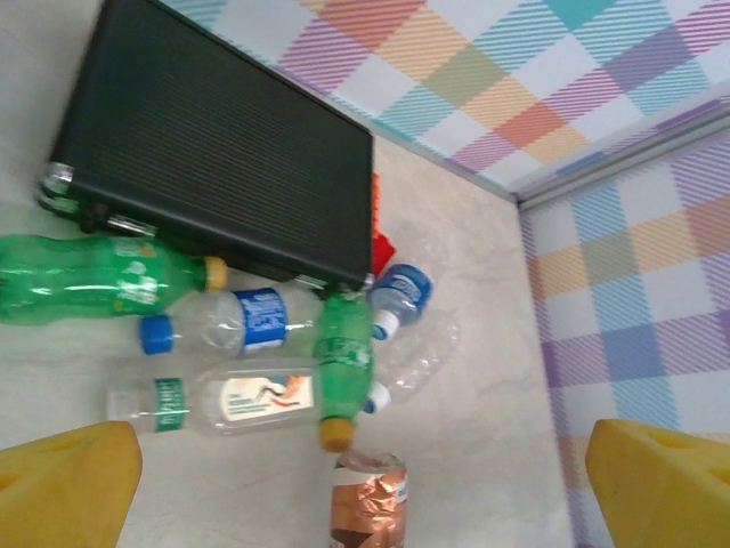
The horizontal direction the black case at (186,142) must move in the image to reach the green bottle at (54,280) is left.
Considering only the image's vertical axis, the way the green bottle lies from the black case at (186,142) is down.
